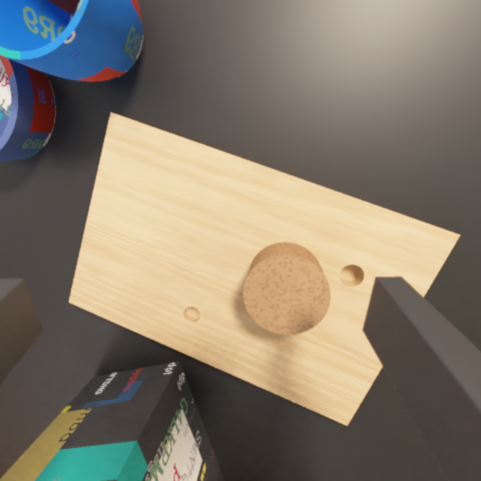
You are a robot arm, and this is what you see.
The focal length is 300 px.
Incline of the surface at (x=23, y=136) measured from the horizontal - 87°
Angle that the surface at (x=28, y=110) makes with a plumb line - 2°
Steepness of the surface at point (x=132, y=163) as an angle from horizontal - 0°
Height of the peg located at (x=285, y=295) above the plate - 1 in
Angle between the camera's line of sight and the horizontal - 76°
